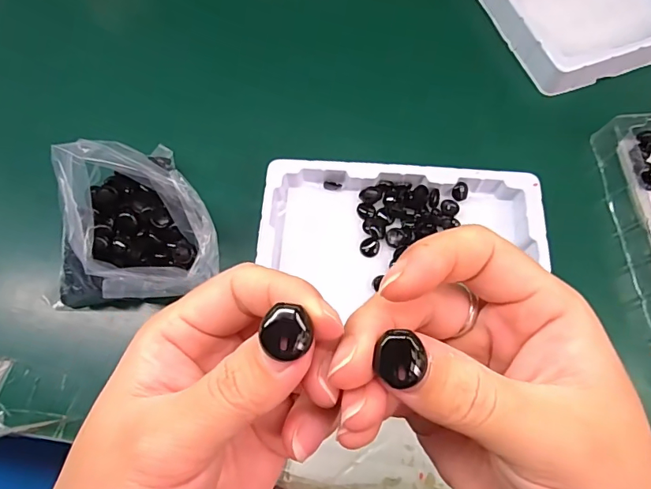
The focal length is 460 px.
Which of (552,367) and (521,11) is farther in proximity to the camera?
(521,11)

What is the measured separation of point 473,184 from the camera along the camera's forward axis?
381mm

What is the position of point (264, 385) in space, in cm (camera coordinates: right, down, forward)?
(-1.7, 3.9, 13.1)

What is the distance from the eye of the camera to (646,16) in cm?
44.6

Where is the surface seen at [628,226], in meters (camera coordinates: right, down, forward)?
(0.249, -0.016, 0.386)

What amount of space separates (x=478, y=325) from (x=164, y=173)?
22.9 cm

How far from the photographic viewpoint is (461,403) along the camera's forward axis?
0.425 ft

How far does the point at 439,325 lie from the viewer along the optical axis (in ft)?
0.517

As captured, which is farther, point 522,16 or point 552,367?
point 522,16

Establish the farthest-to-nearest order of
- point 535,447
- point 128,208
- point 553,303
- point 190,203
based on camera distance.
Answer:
point 128,208 → point 190,203 → point 553,303 → point 535,447

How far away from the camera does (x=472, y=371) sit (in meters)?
0.132

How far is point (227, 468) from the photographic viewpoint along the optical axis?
0.171 metres

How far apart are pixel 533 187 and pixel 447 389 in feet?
0.939

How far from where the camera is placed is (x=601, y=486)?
0.129 metres

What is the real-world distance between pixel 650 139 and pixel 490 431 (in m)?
0.386

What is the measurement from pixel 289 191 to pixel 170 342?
24.8 cm

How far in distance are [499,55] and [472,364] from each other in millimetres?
408

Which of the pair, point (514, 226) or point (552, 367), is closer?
point (552, 367)

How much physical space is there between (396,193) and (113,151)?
216 millimetres

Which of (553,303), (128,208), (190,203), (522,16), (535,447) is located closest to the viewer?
(535,447)

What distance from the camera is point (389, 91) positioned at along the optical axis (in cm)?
47.1

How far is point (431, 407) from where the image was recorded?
131mm

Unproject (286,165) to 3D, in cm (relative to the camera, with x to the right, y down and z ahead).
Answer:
(-3.3, -6.5, 37.3)
